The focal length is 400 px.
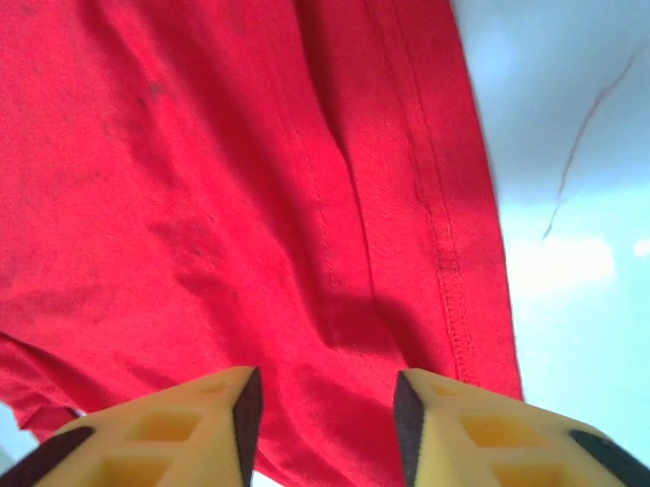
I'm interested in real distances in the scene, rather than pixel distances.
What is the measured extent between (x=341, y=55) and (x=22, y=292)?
0.931 feet

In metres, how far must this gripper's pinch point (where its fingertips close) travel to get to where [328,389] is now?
0.09

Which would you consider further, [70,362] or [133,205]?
[70,362]

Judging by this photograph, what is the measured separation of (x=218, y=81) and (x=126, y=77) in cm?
4.3

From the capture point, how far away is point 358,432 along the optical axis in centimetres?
17.8

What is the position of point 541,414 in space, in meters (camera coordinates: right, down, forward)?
(0.038, 0.030, 0.068)

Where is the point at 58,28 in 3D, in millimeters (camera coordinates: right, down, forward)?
(-101, -82, 151)

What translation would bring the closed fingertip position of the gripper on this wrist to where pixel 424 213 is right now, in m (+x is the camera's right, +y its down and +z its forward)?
(0.030, -0.043, 0.032)

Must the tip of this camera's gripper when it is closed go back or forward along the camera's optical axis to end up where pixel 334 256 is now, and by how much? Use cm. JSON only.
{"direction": "forward", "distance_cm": 5.4}

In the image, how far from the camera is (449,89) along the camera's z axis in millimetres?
105

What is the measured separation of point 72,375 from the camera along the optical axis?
1.012 feet

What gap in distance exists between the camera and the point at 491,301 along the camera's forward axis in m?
0.13

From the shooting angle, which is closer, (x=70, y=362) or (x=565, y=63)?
(x=565, y=63)

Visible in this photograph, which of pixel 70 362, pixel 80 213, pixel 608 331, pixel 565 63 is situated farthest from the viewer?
pixel 70 362

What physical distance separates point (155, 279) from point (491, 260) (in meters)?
0.16

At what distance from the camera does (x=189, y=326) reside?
0.676 ft

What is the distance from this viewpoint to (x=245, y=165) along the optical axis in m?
0.14

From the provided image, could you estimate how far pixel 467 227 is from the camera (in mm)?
122

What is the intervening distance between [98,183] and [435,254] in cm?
15.7

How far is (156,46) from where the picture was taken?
0.13m

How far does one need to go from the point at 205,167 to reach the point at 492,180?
0.10m

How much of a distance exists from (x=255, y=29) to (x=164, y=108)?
1.95 inches

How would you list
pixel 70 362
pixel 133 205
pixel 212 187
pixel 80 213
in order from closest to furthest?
pixel 212 187
pixel 133 205
pixel 80 213
pixel 70 362

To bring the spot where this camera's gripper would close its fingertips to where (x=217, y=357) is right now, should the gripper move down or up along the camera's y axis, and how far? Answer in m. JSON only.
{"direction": "down", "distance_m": 0.024}

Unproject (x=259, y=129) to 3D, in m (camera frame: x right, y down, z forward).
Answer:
(-0.022, -0.039, 0.135)

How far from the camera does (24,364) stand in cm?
32.6

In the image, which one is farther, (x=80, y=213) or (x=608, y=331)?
(x=80, y=213)
